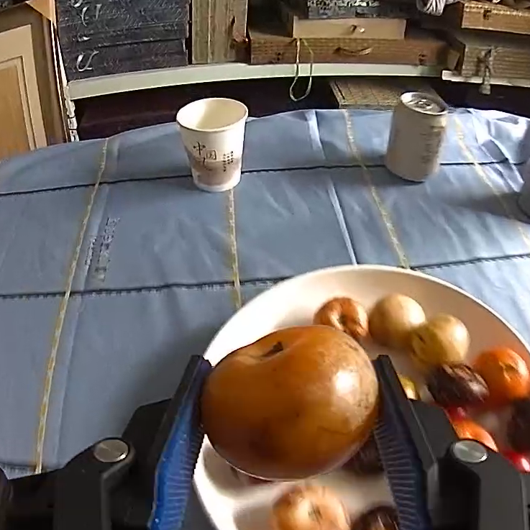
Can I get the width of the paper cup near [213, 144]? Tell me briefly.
roughly 0.060 m

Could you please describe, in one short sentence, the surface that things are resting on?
Things are resting on a table covered with a blue cloth that has dark and yellowish lines.

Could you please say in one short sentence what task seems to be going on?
The gripper seems to be picking up a brownish-orange fruit from a white plate, or placing it there.

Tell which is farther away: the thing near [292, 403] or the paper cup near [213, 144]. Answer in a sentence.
The paper cup is deeper.

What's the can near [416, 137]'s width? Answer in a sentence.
I'd say 0.060 m.

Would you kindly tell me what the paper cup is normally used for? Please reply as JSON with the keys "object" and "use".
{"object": "paper cup", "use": "holding a drink"}

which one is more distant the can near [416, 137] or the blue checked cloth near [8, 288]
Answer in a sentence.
The can is more distant.

